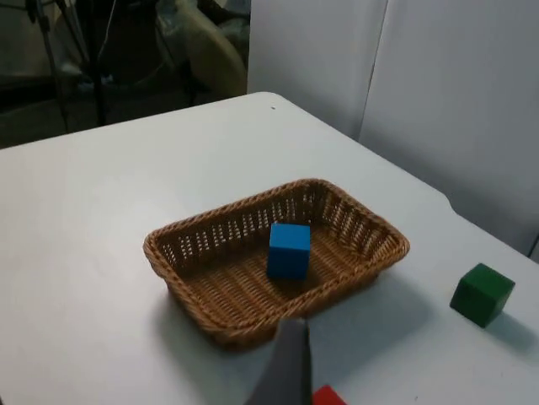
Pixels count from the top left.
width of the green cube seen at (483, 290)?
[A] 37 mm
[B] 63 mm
B
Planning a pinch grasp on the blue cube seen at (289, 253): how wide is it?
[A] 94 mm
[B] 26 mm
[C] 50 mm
C
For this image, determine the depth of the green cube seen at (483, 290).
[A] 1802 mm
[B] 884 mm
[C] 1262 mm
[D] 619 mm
D
